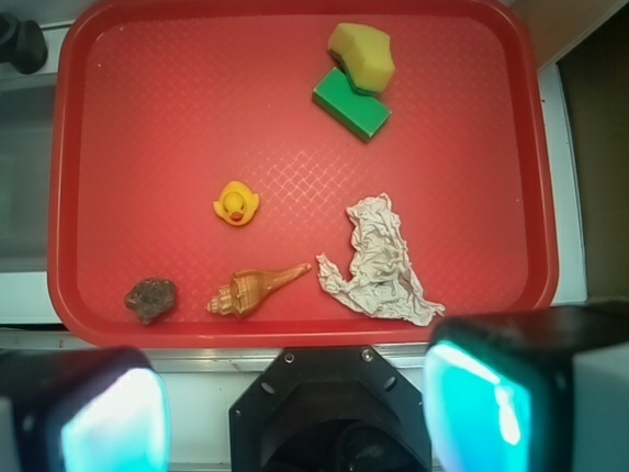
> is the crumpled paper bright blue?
no, it's off-white
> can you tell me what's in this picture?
a red tray holds a small yellow rubber duck, a spiral seashell, a brown rock-like lump, a crumpled piece of whitish paper, a green block and a yellow chunky object.
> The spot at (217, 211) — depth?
0.281 m or so.
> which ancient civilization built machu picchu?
machu picchu was built by the inca.
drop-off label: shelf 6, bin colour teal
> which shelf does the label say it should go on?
shelf 6
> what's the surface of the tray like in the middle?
it has a fine raised crisscross texture.
